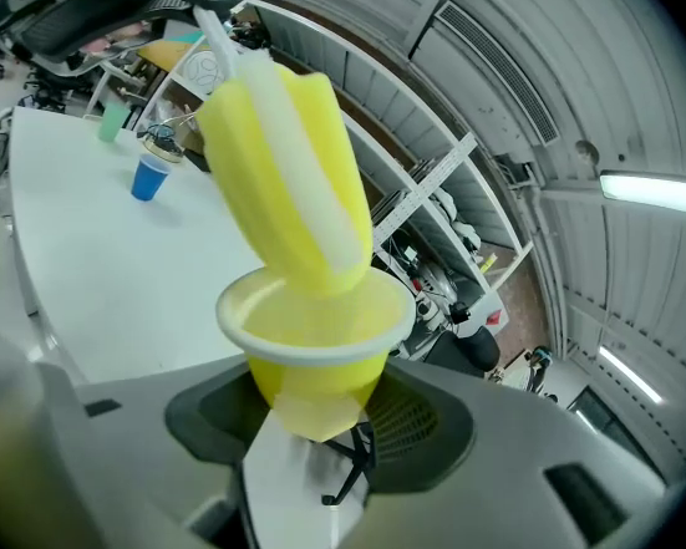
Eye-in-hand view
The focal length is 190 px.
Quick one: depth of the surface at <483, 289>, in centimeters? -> 136.5 cm.
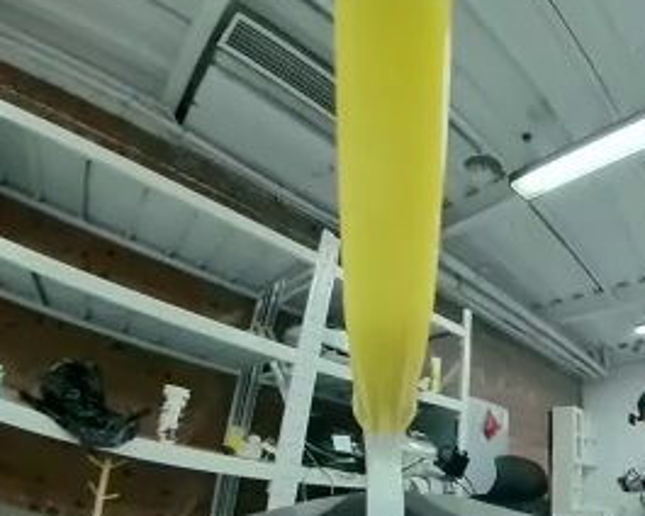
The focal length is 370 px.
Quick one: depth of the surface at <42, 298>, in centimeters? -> 140.5 cm.
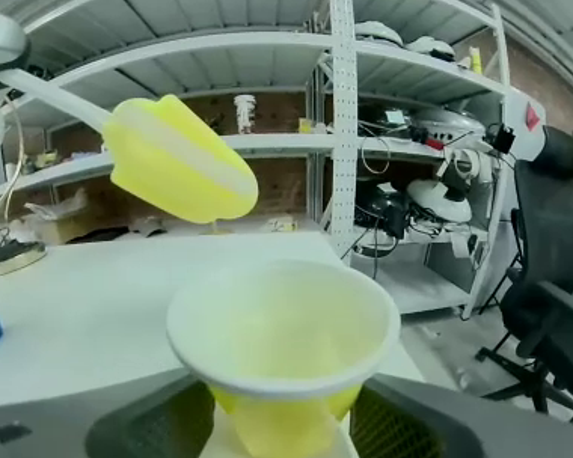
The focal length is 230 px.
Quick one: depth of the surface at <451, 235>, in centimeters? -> 108.0 cm.
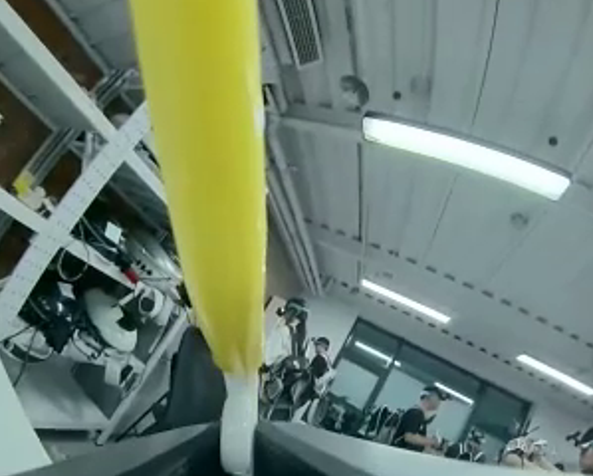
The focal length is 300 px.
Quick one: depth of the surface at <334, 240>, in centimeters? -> 421.2 cm.
